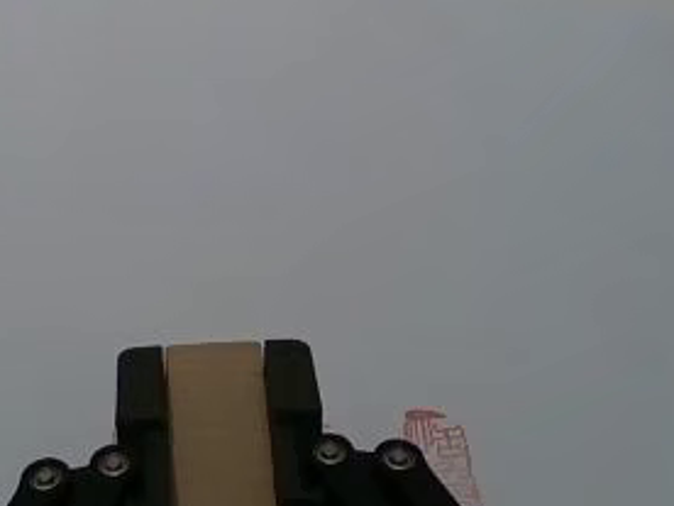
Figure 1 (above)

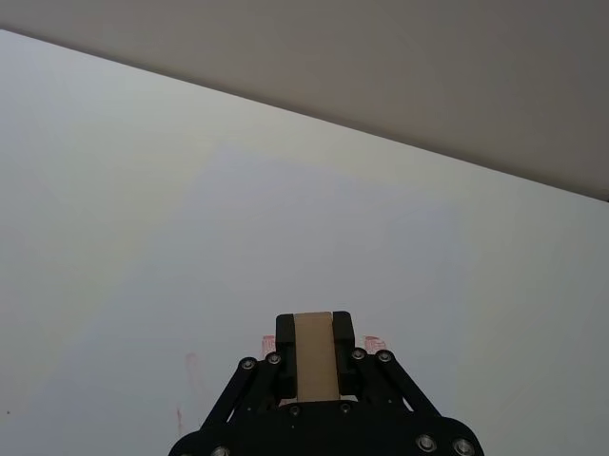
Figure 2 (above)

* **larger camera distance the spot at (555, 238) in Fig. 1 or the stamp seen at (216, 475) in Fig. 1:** the spot at (555, 238) in Fig. 1
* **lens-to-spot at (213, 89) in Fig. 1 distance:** 220 millimetres
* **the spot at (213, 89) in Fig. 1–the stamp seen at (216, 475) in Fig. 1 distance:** 100 millimetres
